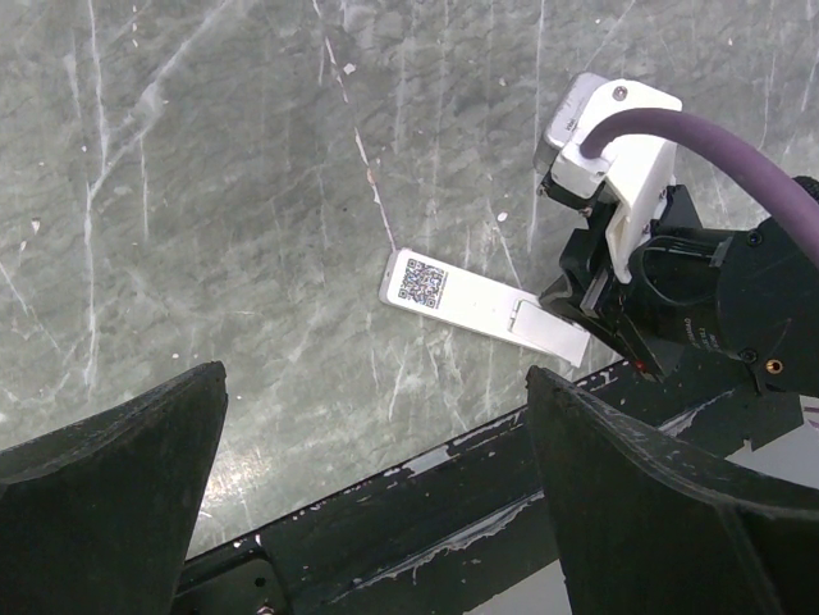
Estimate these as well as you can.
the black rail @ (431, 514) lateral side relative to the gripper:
Right.
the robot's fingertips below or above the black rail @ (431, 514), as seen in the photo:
Above.
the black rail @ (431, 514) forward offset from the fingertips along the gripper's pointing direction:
5 centimeters.
